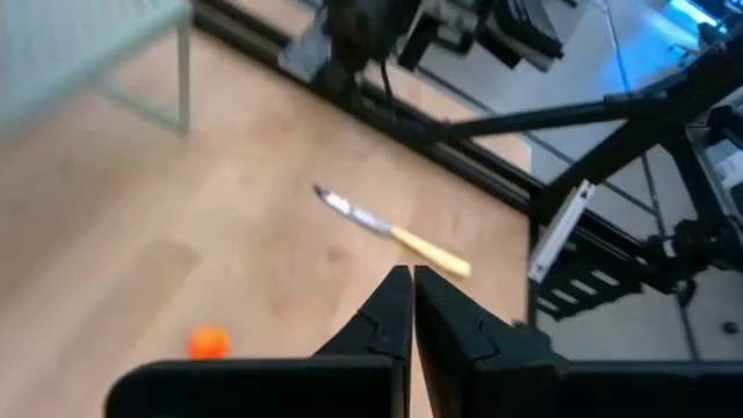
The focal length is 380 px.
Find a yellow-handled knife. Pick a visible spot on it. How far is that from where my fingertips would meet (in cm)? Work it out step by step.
Where the fingertips would meet: pixel (409, 278), depth ≈ 11.0 cm
Yellow-handled knife: pixel (395, 232), depth ≈ 46.0 cm
Forward = object depth − fingertip depth = 46.0 − 11.0 = 35.0 cm
Right of the fingertips ≈ 1.5 cm
Down from the fingertips ≈ 0.5 cm
Straight-line distance = √(forward² + right² + down²) = √(35.0² + 1.5² + 0.5²) = 35.0 cm
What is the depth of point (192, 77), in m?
0.46
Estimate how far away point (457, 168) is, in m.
0.57
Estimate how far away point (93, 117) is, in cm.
38.4
